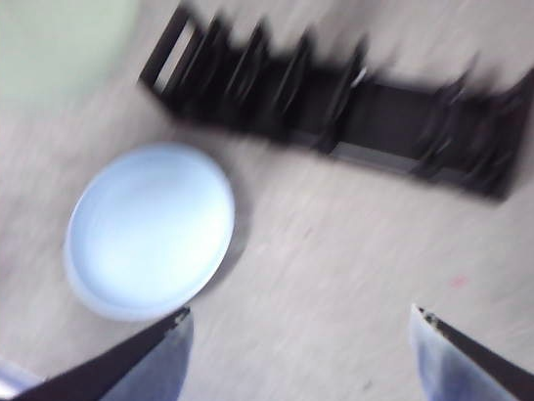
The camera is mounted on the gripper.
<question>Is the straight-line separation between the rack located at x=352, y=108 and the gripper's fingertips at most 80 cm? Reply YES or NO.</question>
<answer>YES</answer>
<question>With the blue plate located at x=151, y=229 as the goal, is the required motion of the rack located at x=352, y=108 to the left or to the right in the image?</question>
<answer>left</answer>
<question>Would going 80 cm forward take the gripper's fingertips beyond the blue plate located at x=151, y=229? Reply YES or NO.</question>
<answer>YES</answer>
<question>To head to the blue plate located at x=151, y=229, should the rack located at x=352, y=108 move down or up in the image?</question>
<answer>down</answer>
